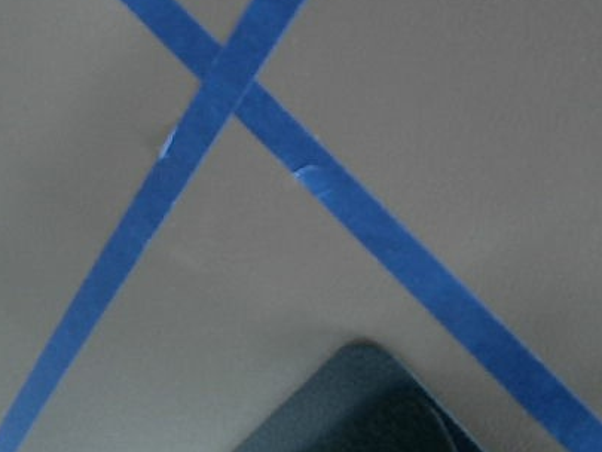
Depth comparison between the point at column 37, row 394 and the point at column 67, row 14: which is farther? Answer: the point at column 37, row 394
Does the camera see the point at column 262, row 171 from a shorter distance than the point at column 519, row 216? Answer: no
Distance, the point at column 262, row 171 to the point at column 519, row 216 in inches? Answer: ~2.3 inches
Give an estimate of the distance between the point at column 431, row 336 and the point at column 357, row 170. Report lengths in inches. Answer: ~1.5 inches
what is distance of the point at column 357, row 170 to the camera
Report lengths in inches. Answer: ~5.7 inches
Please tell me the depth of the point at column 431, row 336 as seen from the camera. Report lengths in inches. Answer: ~5.7 inches
